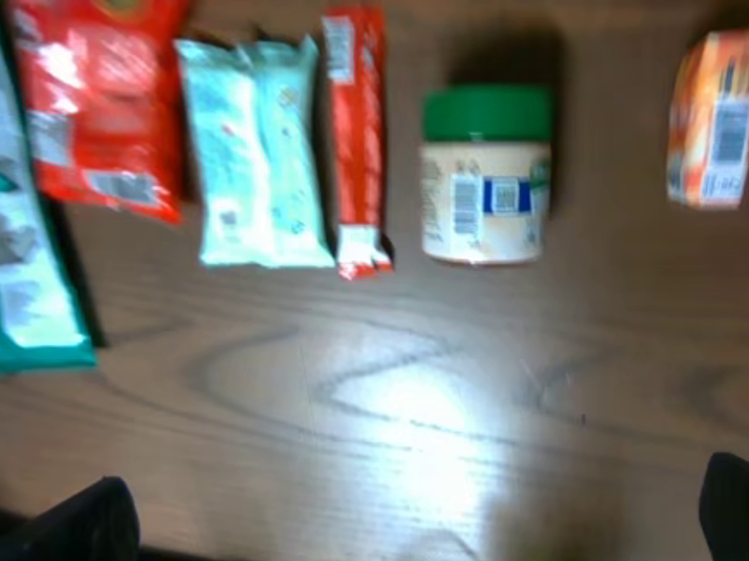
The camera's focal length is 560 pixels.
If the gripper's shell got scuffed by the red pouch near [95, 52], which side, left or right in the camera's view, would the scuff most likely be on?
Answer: left
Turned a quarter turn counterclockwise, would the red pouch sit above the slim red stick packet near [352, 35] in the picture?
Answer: no
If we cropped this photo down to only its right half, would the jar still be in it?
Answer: yes
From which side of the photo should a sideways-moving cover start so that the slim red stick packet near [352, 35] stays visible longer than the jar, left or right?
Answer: right
